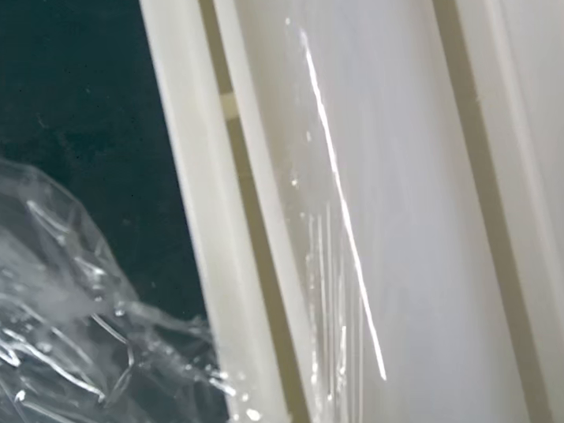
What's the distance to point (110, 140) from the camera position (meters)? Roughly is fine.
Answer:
Estimated at 0.18 m.
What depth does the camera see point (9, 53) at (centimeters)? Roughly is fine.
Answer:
Point (9, 53) sits about 18 cm away.
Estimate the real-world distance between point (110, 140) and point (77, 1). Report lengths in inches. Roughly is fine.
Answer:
They're about 2 in apart.
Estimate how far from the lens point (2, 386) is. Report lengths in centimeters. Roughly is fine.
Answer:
Point (2, 386) sits about 16 cm away.
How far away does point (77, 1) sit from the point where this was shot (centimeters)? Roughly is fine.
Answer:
That's 19 cm.
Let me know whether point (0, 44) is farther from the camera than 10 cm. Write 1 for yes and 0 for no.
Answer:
1
